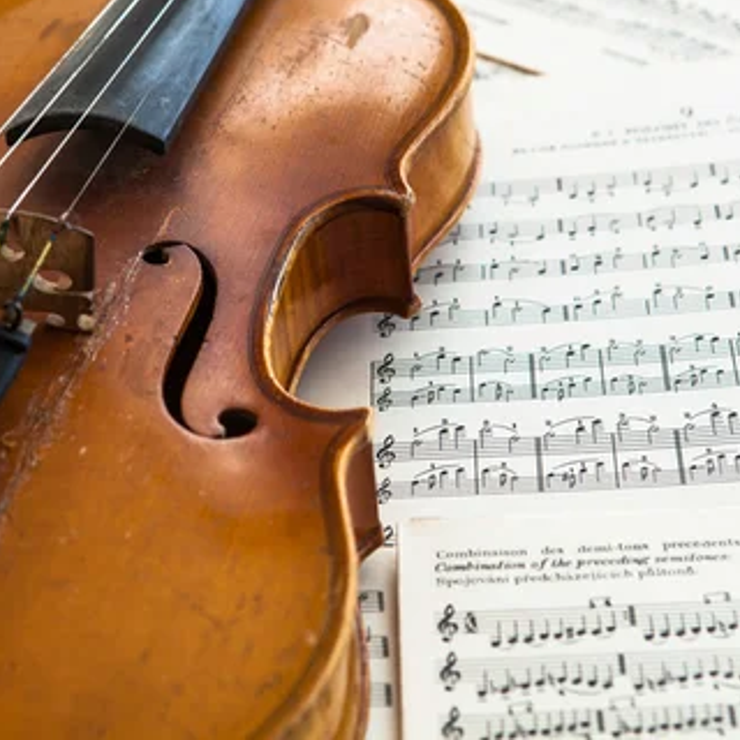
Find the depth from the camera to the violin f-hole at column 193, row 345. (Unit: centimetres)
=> 49.8cm
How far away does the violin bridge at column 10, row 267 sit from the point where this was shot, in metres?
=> 0.490m
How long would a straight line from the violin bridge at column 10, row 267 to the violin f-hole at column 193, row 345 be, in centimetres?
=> 4.4cm
